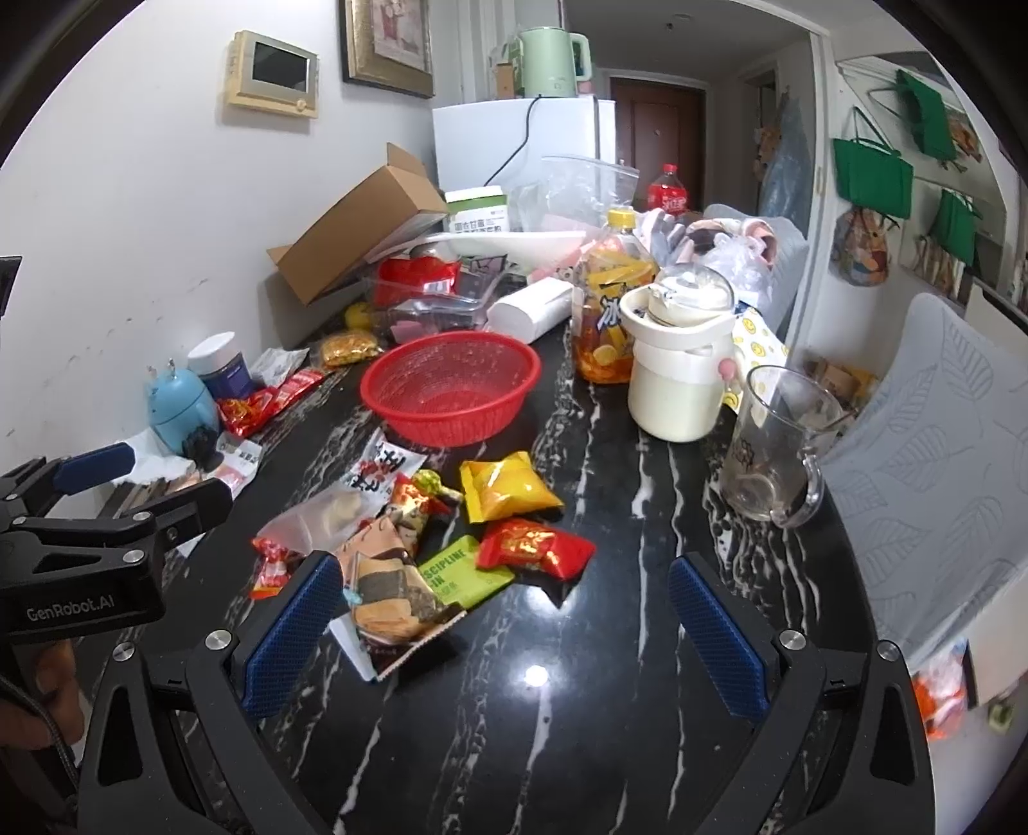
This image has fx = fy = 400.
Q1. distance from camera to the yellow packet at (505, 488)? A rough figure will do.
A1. That's 30 cm.

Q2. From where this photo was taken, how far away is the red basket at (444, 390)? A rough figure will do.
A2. About 46 cm.

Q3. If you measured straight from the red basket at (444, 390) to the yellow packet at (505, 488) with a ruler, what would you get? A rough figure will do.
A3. I get 20 cm.

